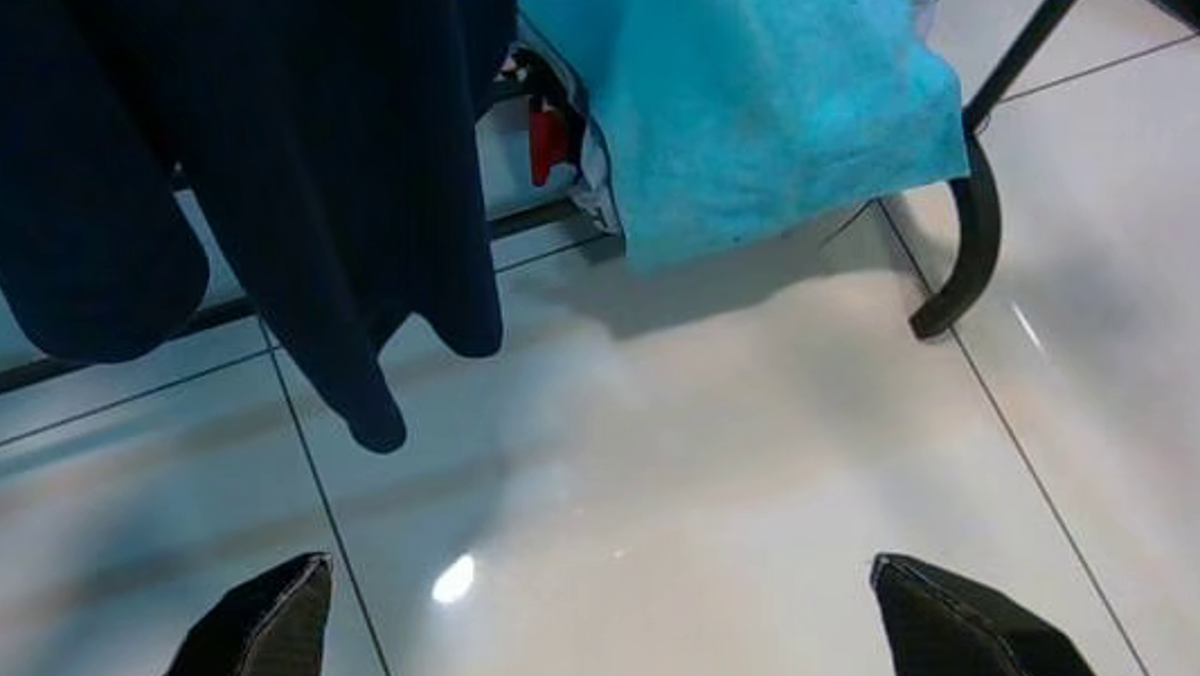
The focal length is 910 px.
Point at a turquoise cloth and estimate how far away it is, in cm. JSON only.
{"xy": [766, 89], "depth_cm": 66.1}
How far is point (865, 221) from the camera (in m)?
0.896
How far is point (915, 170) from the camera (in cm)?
72.0
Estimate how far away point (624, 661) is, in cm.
72.7
